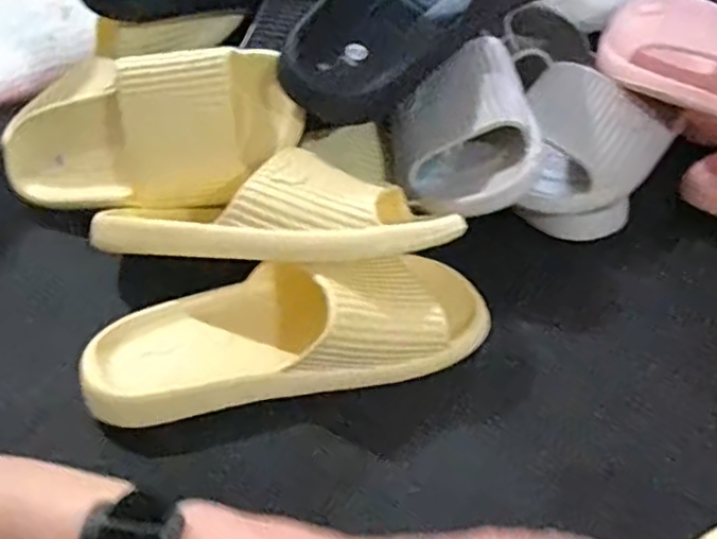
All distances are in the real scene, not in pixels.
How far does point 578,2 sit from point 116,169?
57.6 centimetres

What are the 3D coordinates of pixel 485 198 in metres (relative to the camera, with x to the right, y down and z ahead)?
(0.086, -0.048, 0.456)

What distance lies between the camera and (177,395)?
15.28 inches

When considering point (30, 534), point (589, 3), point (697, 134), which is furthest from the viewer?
point (589, 3)

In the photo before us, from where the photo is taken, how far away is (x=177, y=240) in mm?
436

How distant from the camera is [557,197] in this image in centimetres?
49.8

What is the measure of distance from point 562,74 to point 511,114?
0.091 metres

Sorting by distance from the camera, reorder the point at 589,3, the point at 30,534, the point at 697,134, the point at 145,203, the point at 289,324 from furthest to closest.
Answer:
the point at 589,3 > the point at 697,134 > the point at 145,203 > the point at 289,324 > the point at 30,534

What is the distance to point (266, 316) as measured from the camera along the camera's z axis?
1.496 feet

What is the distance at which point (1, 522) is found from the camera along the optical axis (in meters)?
0.256

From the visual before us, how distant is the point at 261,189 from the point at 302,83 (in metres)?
0.091

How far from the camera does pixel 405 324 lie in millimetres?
410

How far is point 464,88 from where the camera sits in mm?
479

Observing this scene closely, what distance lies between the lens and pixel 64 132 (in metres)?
0.532

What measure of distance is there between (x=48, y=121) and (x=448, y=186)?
31.8cm

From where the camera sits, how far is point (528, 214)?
50.5cm

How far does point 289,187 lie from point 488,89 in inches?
6.72

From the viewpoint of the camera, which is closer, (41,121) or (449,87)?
(449,87)

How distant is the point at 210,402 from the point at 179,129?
20.2 centimetres

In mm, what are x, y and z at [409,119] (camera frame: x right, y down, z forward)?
(38, -111, 496)

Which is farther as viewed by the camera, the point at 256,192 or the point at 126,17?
the point at 126,17

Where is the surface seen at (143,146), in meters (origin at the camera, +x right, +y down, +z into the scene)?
(-0.156, -0.089, 0.487)

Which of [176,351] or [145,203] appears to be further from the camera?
[145,203]
